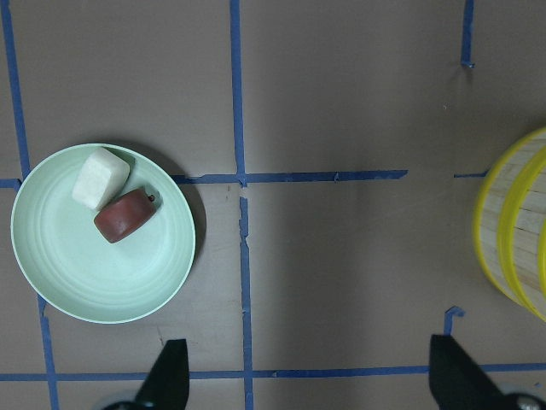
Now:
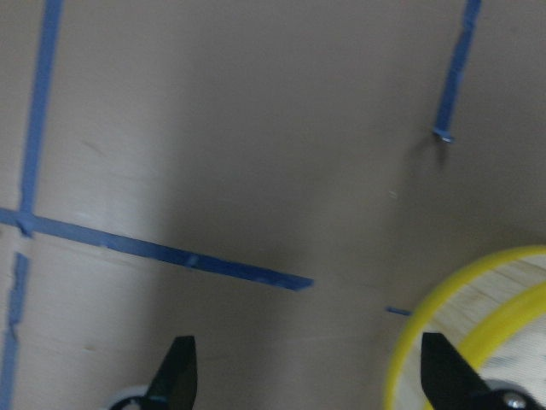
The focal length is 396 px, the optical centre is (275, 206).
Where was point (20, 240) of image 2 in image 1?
[241, 189]
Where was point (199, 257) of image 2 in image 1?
[339, 173]
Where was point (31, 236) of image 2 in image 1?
[246, 185]
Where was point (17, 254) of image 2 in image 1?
[240, 198]
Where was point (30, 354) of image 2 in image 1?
[258, 252]
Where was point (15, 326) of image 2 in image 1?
[246, 239]
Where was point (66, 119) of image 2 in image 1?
[250, 114]
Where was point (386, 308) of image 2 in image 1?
[455, 176]
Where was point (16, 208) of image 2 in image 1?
[236, 172]
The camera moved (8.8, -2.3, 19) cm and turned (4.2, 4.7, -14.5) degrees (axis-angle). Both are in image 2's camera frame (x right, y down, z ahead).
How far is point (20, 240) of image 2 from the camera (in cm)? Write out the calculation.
Same point in image 1: (241, 189)
Lens distortion: small
Without the rotation = (241, 189) rotated by (-4.2, -4.7, 14.5) degrees = (210, 206)
Shift in x = 210 - 20 = 190 px
Pixels from centre = 210 - 275 = -65 px
Depth = (focal length * move right - pixels from centre * move ahead) / shift = (396 * 8.8 - (-65) * 19) / 190 = (3484.8 - (-1235)) / 190 = 4719.8 / 190 = 24.8 cm
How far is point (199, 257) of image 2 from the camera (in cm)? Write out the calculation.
Same point in image 1: (339, 173)
Lens distortion: small
Without the rotation = (339, 173) rotated by (-4.2, -4.7, 14.5) degrees = (309, 215)
Shift in x = 309 - 199 = 110 px
Pixels from centre = 309 - 275 = 34 px
Depth = (focal length * move right - pixels from centre * move ahead) / shift = (396 * 8.8 - 34 * 19) / 110 = (3484.8 - 646) / 110 = 2838.8 / 110 = 25.8 cm
